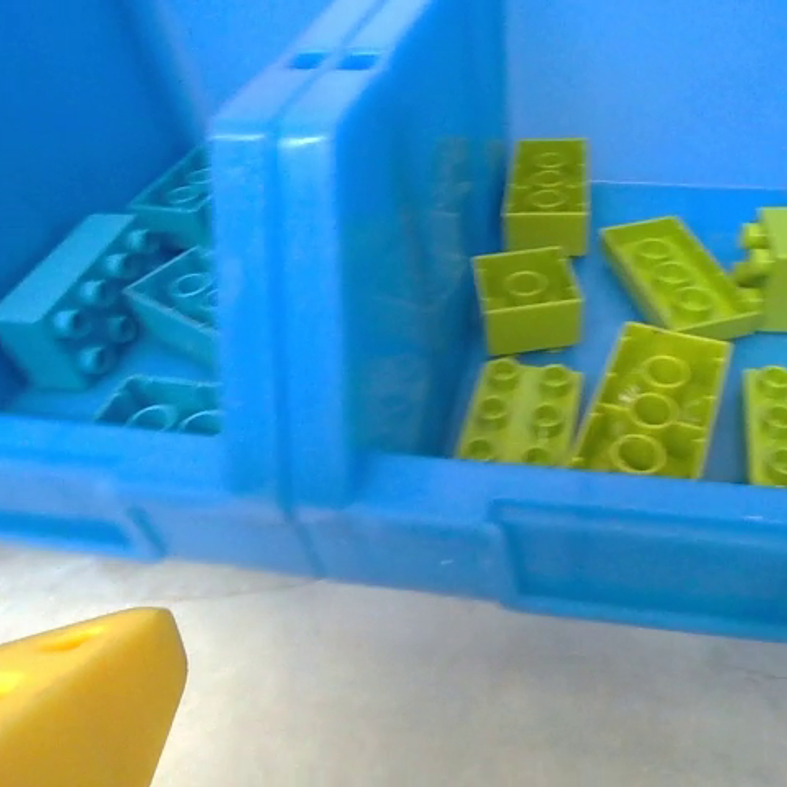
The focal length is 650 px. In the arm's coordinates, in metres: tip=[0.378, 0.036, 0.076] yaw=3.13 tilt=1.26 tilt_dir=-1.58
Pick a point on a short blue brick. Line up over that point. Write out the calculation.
Short blue brick: pixel (64, 323)
Where the gripper would land: (510, 771)
Offset right in the picture ~ -0.137 m
Offset up in the picture ~ 0.118 m
Picture right, in the arm's axes = (cos(yaw), sin(yaw)) = (cos(3.13), sin(3.13)) = (-1.000, 0.012)
Picture up, in the arm's axes = (-sin(yaw), cos(yaw)) = (-0.012, -1.000)
Move = offset right * picture right + offset up * picture up = -0.137 * (-1.000, 0.012) + 0.118 * (-0.012, -1.000) = (0.136, -0.120) m
Goal = tip + move = (0.378, 0.036) + (0.136, -0.120) = (0.514, -0.084) m
Distance to move = sqrt(0.136**2 + (-0.120)**2) = 0.181 m
Lined up already (within 0.02 m)? 0.181 >= 0.02, so no
